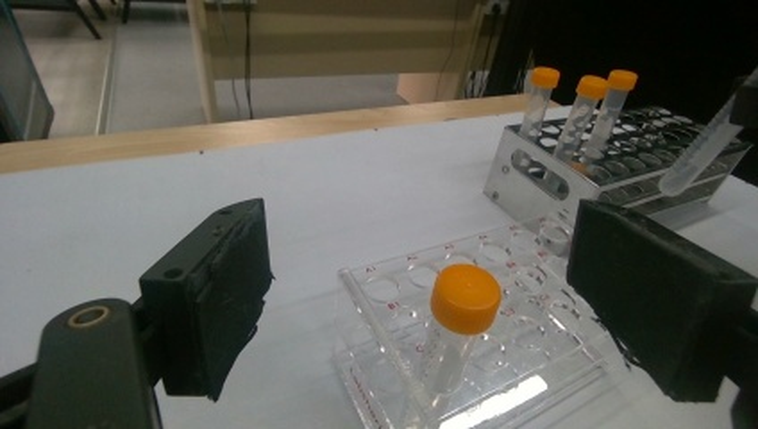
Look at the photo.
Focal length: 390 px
- Teleop here, how wide is the orange cap at (467, 288) so I can set the jaws? Roughly is fine. Answer in a sentence.
- The orange cap at (467, 288) is roughly 19mm across.
